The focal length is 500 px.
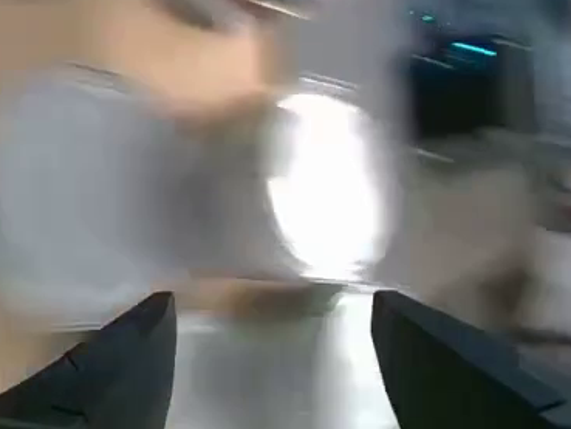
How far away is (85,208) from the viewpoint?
0.19 m

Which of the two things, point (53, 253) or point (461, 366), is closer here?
point (461, 366)

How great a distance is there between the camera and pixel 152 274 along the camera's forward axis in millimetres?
219

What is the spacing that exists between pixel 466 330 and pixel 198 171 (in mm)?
147

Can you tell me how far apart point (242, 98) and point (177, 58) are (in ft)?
0.15

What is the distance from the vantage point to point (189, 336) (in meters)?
0.23

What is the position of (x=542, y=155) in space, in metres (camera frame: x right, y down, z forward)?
(1.260, -0.289, 2.609)

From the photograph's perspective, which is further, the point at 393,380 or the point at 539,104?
the point at 539,104

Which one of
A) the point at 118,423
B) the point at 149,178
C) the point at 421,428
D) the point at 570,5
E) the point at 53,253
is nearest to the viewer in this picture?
the point at 118,423

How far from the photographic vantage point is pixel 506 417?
0.213 feet

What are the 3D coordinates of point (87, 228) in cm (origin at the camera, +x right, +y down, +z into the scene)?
(-7.9, 0.6, 19.3)

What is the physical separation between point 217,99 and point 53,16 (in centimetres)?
8.9

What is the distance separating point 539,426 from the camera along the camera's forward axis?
0.06 metres

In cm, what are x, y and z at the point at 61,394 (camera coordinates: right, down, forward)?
(-2.8, 2.2, 5.9)

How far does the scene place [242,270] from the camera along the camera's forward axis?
0.21 meters

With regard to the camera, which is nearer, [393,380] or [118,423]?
[118,423]

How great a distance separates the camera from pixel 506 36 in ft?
8.26

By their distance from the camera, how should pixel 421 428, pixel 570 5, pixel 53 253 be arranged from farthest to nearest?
pixel 570 5 → pixel 53 253 → pixel 421 428

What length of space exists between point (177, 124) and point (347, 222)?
9.1 centimetres

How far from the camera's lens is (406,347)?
0.09m

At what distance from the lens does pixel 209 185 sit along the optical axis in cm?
20.7

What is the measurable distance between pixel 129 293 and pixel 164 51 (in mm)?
111

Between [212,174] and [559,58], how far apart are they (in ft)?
9.28
